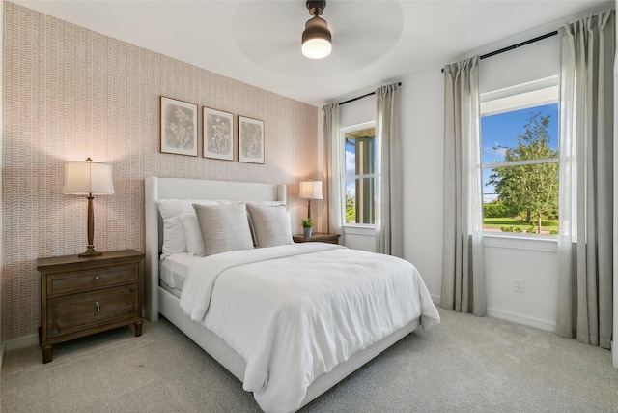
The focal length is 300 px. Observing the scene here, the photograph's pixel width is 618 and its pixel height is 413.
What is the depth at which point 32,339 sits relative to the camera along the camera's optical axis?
2369mm

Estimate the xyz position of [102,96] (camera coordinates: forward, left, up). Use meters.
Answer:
(2.72, 1.89, 1.01)

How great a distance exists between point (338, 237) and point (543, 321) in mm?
2369

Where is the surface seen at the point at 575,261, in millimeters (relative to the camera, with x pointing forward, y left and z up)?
(2465, -2217, -457)

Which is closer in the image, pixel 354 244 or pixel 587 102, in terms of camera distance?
pixel 587 102

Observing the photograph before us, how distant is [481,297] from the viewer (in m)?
2.94

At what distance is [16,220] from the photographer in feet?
7.56

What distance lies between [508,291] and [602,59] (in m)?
2.07

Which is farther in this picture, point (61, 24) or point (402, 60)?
point (402, 60)

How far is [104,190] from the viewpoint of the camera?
239cm

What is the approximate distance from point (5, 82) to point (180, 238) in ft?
5.73

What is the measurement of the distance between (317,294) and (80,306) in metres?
1.87

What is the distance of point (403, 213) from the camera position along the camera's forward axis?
12.1 ft

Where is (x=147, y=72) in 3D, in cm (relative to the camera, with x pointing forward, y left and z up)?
(299, 163, 135)

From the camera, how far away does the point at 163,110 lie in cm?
309

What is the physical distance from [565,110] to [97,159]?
4.10 meters

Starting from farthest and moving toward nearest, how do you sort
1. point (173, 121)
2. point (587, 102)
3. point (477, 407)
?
point (173, 121)
point (587, 102)
point (477, 407)

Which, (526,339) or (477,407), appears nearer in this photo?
(477,407)

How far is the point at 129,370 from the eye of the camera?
6.50 feet

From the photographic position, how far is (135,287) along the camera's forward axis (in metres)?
2.50

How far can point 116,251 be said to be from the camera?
2.66 m

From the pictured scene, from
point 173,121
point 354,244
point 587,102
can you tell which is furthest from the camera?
point 354,244

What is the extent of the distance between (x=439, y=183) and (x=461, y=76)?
1.12 metres
